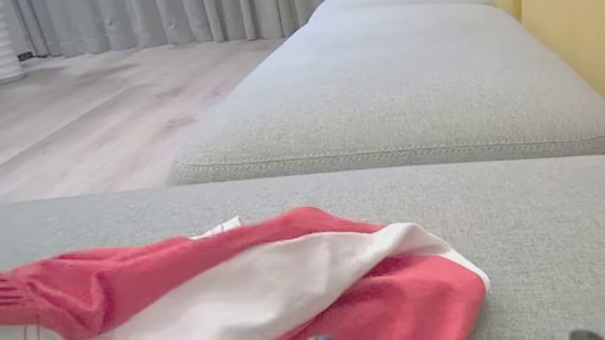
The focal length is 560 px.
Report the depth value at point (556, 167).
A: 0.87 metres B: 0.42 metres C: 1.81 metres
B
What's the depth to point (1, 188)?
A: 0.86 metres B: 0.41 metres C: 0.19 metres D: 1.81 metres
D
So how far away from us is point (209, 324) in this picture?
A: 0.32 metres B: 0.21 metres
B
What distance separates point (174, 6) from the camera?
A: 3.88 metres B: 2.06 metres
A
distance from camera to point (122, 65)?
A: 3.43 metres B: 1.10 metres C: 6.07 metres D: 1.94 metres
A
